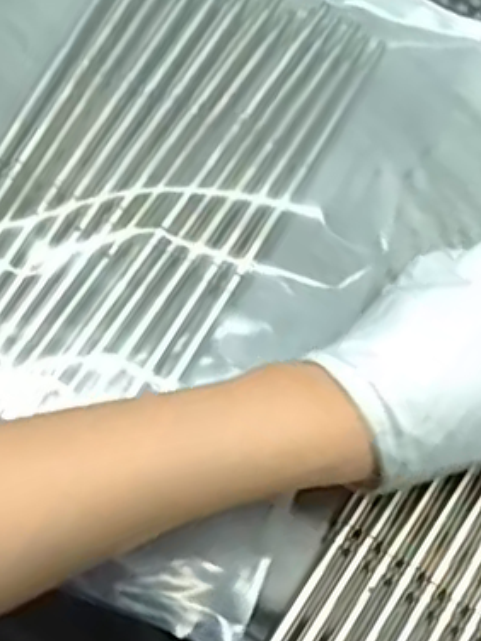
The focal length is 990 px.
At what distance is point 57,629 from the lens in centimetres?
45.1

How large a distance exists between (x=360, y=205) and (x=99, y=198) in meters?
0.115

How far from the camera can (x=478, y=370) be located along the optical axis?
35.4cm

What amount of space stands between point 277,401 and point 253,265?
4.42 inches

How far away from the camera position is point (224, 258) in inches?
17.30

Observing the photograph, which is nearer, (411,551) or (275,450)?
(275,450)

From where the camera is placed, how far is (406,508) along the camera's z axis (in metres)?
0.392

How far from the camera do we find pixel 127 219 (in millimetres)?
437

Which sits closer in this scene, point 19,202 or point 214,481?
point 214,481

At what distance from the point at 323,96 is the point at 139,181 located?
0.104m

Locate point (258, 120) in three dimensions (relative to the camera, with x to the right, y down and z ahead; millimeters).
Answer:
(8, -93, 472)

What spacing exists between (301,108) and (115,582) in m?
0.240

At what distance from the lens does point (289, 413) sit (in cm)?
33.9

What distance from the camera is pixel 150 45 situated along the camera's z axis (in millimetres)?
482

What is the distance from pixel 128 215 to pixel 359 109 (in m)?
0.128

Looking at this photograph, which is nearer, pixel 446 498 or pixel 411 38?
pixel 446 498

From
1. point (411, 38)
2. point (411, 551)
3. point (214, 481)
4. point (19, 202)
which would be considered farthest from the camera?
point (411, 38)

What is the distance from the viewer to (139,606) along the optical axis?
370 mm

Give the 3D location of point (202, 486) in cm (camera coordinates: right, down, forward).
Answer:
(-1.3, 5.6, 32.9)

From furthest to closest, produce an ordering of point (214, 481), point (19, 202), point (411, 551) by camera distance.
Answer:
point (19, 202) → point (411, 551) → point (214, 481)

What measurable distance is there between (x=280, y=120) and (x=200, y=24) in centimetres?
6.4

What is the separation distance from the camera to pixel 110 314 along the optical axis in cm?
41.8

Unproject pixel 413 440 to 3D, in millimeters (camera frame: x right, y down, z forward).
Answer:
(59, 42, 341)
